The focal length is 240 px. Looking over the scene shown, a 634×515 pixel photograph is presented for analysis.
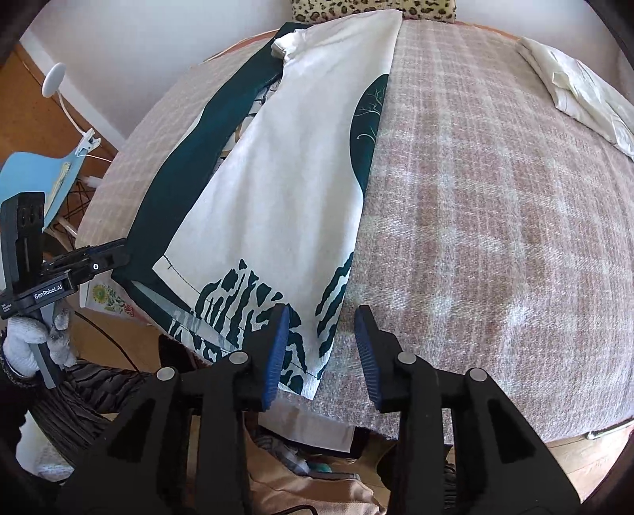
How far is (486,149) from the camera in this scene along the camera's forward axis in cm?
13.8

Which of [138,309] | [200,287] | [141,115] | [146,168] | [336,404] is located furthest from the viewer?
[141,115]

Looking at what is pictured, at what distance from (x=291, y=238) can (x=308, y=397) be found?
3.64 inches

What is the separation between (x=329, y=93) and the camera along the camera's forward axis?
0.201 meters

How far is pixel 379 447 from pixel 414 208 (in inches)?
17.74

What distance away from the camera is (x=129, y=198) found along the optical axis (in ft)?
0.840

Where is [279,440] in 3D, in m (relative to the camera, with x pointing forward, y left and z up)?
(0.361, 0.078, -0.366)

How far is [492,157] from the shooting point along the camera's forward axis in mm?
134

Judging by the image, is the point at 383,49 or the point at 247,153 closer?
the point at 247,153

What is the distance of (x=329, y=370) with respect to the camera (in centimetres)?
11.9

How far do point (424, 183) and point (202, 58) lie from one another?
3.018ft

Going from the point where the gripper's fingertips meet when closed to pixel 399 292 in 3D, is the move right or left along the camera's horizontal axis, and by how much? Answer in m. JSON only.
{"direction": "right", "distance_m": 0.041}

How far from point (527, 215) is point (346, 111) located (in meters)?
0.160

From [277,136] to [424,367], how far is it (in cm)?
19.6

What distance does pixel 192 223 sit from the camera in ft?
0.587

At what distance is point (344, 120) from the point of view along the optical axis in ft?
0.586

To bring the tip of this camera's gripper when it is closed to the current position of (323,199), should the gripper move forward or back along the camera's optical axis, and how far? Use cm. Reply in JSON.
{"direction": "forward", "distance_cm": 2.4}

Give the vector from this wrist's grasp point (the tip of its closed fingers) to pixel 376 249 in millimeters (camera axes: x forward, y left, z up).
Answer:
(4, -30, 37)

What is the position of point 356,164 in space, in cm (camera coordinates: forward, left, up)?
(15.6, -2.5, 5.7)

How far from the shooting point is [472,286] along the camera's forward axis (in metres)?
0.111

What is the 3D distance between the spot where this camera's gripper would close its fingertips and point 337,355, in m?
0.023

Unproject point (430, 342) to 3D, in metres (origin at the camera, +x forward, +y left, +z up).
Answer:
(0.108, -0.055, -0.046)

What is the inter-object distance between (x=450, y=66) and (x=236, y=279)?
304 millimetres

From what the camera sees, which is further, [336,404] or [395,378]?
[336,404]

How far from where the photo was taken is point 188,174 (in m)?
0.209

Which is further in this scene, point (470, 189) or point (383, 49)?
point (383, 49)

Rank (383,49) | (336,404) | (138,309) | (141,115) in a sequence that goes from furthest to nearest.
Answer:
(141,115)
(383,49)
(138,309)
(336,404)
